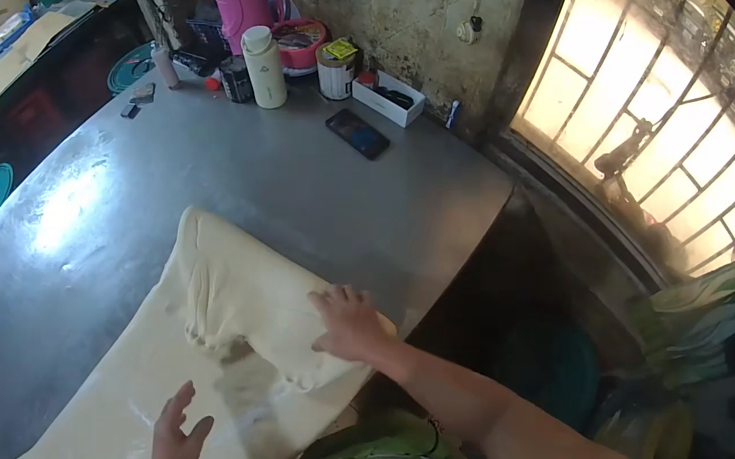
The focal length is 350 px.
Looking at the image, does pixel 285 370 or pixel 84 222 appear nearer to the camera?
pixel 285 370

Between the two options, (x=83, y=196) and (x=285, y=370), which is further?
(x=83, y=196)

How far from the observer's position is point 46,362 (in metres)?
0.533

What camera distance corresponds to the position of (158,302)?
61.5 cm

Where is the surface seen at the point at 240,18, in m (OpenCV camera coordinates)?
(-0.318, -0.592, 0.800)

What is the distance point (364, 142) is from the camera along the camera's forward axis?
821 millimetres

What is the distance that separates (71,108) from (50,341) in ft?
4.998

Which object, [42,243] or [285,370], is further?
[42,243]

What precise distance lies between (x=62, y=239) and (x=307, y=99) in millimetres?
802

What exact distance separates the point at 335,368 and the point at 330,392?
0.150 feet

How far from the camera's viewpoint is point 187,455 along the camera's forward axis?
36.3cm

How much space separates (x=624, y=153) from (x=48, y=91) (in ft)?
8.246

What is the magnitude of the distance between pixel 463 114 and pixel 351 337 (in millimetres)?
614

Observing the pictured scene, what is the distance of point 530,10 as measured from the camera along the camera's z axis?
0.545 m

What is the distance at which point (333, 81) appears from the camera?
88.4 cm

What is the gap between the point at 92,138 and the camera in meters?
0.825

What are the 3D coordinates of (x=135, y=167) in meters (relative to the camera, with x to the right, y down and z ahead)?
(-0.622, -0.177, 0.797)

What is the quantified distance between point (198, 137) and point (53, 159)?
540 millimetres

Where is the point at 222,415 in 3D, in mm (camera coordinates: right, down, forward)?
(-253, 350, 545)

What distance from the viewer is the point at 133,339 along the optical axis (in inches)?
22.61

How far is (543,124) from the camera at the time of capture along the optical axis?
1.562 m
